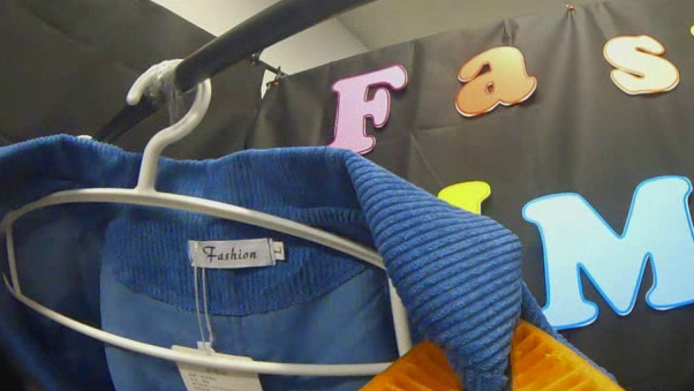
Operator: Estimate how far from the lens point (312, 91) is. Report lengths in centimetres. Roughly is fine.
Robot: 122 centimetres
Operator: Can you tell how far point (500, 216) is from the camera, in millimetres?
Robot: 689 millimetres
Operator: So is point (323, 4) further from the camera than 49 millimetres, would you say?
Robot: yes
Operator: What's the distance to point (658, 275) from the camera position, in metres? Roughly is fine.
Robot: 0.45 metres
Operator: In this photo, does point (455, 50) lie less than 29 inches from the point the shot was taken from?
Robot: no
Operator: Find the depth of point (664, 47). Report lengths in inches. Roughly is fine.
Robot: 23 inches
